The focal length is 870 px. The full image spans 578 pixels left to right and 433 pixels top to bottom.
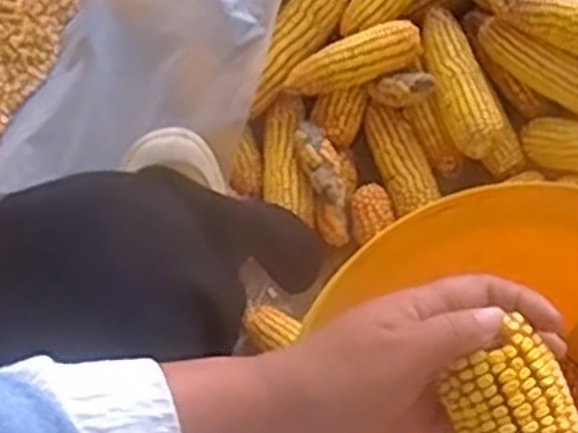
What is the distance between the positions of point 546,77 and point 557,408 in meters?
0.567

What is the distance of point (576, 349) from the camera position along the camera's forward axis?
30.46 inches

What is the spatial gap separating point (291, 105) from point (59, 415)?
2.039 ft

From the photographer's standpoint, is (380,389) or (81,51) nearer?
(380,389)

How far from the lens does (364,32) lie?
884mm

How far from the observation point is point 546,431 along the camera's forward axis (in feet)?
1.175

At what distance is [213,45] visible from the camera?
92.3 centimetres

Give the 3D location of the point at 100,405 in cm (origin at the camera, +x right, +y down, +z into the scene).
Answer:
(-7.3, 7.5, 34.7)

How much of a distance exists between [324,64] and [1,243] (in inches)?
20.07

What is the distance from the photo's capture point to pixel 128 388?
0.355 m

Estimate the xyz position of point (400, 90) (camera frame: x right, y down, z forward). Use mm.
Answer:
(113, -124, 875)

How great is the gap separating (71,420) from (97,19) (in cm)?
72.2

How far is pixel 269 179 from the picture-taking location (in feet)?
2.953

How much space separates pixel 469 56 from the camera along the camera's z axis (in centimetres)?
88.1

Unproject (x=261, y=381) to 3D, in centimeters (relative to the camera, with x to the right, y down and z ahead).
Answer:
(-1.1, 6.9, 36.2)

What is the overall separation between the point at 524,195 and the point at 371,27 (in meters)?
0.400

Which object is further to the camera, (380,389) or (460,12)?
(460,12)

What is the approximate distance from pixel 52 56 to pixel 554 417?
80.5 cm

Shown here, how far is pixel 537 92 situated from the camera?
88.2cm

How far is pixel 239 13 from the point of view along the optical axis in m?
0.918
